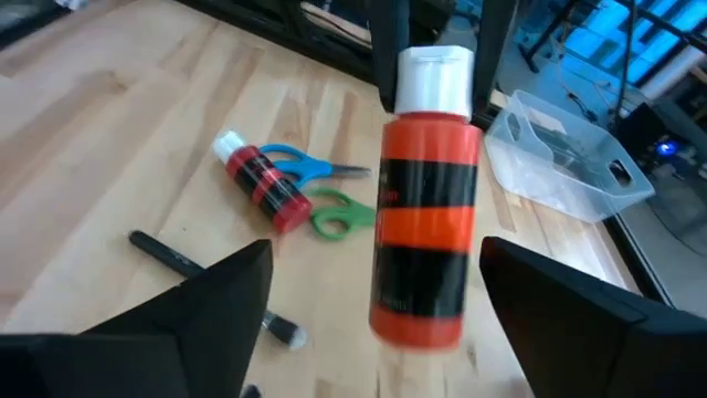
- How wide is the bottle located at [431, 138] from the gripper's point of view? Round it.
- 3 cm
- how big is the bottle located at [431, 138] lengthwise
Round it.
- 10 cm
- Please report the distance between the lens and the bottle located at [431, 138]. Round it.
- 11 cm
